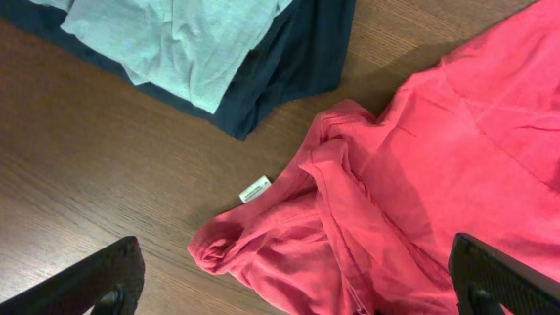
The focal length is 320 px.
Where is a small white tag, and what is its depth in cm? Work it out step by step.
Position in the image: (262, 184)
Edge pixels: (241, 200), (268, 180)
Span in the image = √((268 - 241)² + (200 - 180)²) = 34 px
Actual span ≈ 3.3 cm
Depth = focal length × actual span / span in the image = 320 × 3.3 / 34 = 31.1 cm
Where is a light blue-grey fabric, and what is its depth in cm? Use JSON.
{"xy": [173, 17], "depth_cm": 23.7}
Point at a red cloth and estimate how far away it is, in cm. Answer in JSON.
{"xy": [479, 161], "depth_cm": 30.1}
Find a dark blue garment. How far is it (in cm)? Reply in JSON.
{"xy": [290, 69], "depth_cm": 28.5}
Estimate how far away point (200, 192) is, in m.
0.318
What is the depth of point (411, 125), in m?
0.297
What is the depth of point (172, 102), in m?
0.278
